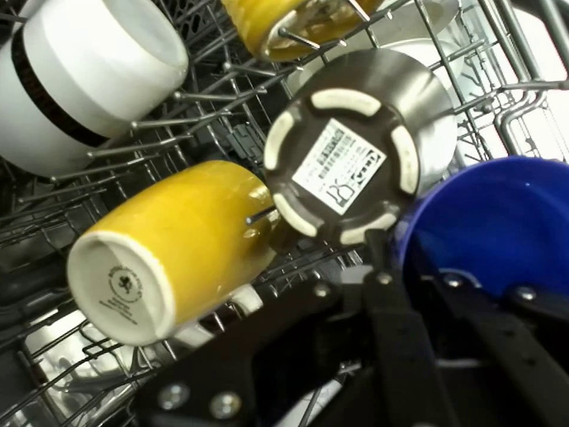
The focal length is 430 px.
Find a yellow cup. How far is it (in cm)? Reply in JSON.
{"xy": [174, 249], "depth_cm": 19.3}
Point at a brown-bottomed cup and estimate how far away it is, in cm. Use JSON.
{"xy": [345, 172], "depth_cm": 16.9}
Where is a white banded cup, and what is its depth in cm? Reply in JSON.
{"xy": [78, 83], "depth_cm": 23.9}
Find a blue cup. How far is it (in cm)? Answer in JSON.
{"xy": [535, 231], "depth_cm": 17.7}
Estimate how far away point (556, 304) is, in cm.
11.4
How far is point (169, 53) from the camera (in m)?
0.259
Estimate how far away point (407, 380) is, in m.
0.079
